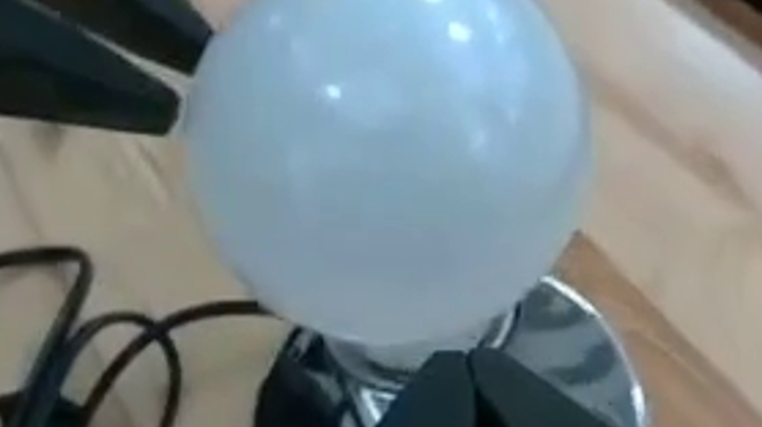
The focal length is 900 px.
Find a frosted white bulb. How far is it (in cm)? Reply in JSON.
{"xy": [390, 102], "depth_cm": 12.0}
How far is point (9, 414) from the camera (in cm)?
25.7
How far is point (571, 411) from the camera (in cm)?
8.7
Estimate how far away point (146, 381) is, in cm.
25.9
